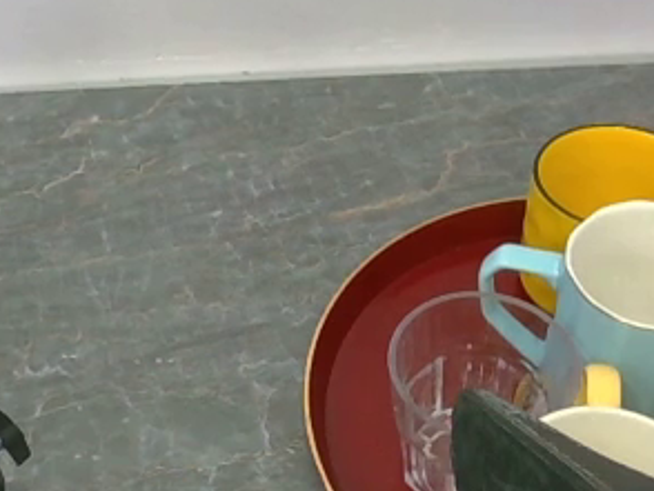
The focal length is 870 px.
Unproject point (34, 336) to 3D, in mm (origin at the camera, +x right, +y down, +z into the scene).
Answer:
(-186, 58, 533)

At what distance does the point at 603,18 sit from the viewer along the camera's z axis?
73.4 centimetres

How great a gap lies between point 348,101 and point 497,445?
584 millimetres

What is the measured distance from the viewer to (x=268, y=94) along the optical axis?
708 mm

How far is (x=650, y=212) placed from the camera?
432mm

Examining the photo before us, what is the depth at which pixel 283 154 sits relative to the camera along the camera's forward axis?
65.4cm

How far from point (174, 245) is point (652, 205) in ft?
0.98

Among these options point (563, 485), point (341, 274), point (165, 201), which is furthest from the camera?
point (165, 201)

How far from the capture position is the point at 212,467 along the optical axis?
0.47 meters

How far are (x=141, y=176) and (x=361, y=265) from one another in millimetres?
203

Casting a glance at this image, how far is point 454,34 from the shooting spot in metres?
0.74

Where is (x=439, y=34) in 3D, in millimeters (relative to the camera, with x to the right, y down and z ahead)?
(90, -173, 740)

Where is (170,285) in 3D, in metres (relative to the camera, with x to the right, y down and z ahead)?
(-0.103, 0.026, 0.562)

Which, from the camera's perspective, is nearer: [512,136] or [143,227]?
[143,227]

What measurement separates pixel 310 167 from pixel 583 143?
0.656 feet

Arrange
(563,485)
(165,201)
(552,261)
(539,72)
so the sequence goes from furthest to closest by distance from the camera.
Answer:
(539,72)
(165,201)
(552,261)
(563,485)

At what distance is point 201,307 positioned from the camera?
547mm

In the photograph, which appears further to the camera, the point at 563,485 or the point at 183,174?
the point at 183,174

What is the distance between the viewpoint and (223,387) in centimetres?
50.3

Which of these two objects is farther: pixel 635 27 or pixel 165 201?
pixel 635 27

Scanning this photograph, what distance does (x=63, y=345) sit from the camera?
20.80 inches

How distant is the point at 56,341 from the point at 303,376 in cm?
15.8

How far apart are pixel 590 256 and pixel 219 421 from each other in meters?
0.21
